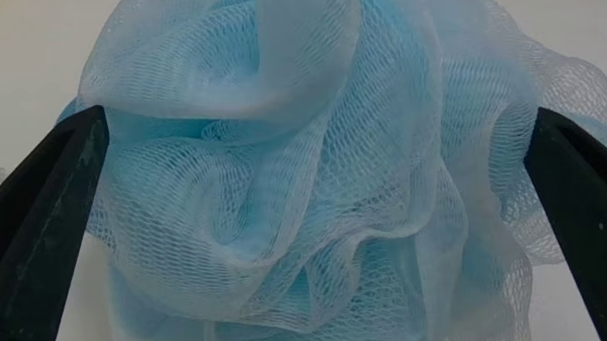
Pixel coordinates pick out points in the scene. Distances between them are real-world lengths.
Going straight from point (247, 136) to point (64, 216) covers 0.04 m.
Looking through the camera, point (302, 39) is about 0.10 m away.
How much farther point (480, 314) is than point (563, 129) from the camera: 0.03 m.
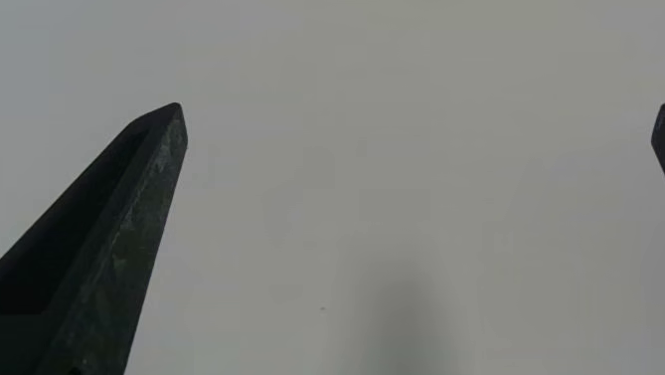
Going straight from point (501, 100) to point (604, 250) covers 0.08 m.
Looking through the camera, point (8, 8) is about 0.33 m away.
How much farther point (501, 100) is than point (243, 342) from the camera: 0.06 m.
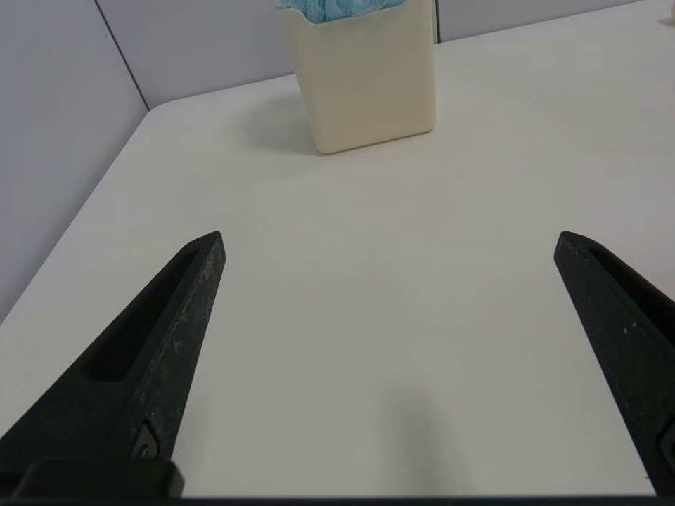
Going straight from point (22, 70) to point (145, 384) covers 0.44 m.
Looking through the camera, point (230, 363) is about 0.25 m away.
